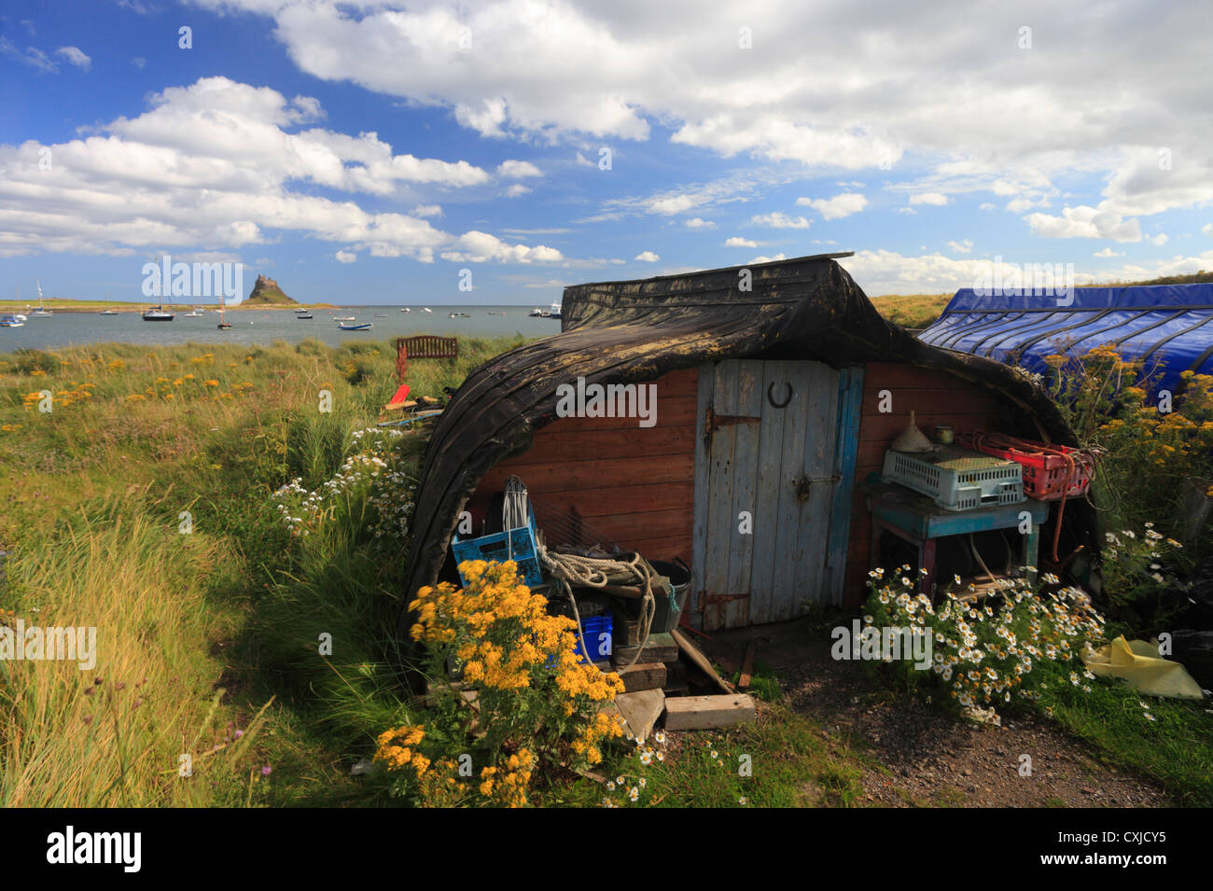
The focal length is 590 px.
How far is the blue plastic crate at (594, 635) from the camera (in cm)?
403.1
